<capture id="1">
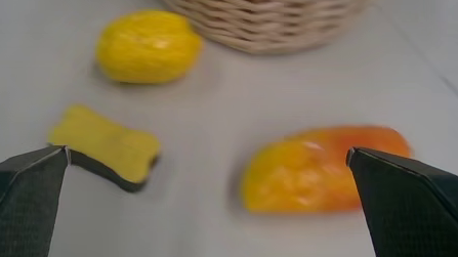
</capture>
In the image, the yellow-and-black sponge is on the left.
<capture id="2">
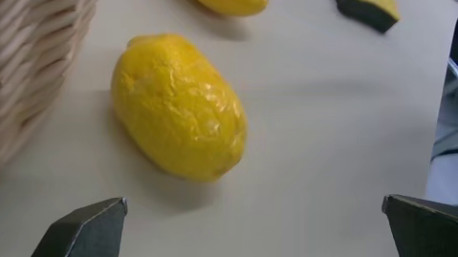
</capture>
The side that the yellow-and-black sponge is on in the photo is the right.
